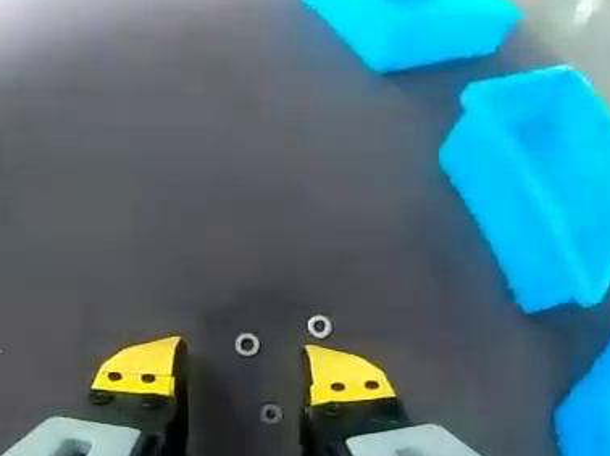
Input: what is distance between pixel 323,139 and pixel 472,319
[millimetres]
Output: 122 mm.
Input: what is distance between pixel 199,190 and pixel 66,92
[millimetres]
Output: 119 mm.
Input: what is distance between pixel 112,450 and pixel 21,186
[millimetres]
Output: 157 mm.
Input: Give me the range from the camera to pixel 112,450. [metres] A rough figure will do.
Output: 0.05 m.
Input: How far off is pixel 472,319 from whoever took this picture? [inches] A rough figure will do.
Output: 6 in.
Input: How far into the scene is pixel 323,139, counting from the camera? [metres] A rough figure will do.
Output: 0.18 m.
